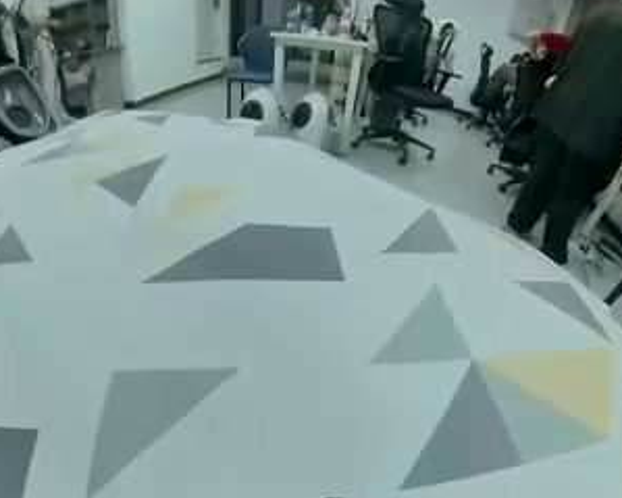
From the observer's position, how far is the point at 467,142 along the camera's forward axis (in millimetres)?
3236

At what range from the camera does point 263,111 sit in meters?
1.956

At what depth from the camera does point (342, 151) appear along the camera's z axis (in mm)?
2285

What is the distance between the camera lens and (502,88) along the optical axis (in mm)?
3527

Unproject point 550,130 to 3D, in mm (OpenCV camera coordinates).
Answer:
(1207, -695, 1444)

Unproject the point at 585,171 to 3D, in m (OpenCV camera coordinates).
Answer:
(1.318, -0.472, 1.301)

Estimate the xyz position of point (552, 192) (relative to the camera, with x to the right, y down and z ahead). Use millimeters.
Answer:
(1309, -390, 1540)

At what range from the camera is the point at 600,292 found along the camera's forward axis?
56.43 inches

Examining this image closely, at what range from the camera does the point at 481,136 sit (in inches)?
143.32

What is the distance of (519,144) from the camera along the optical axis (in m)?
2.219

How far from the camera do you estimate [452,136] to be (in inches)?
129.55

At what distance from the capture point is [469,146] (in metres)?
3.095
